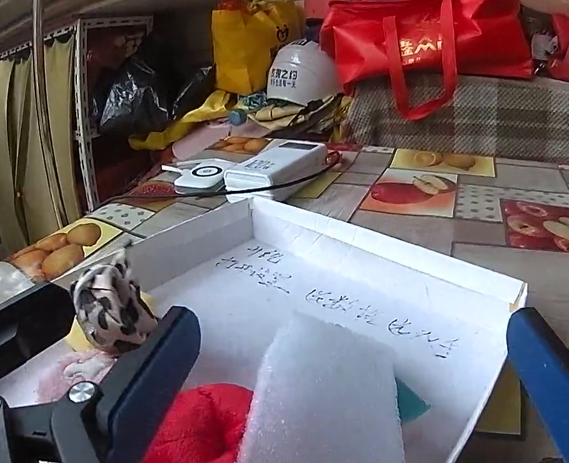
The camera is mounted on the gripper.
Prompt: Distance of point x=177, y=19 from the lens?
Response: about 110.6 cm

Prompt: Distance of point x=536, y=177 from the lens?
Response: about 45.1 cm

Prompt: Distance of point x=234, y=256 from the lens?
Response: about 33.2 cm

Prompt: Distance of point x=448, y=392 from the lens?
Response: about 18.1 cm

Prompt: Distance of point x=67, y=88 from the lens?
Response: about 91.2 cm

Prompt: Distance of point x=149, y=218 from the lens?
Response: about 41.9 cm

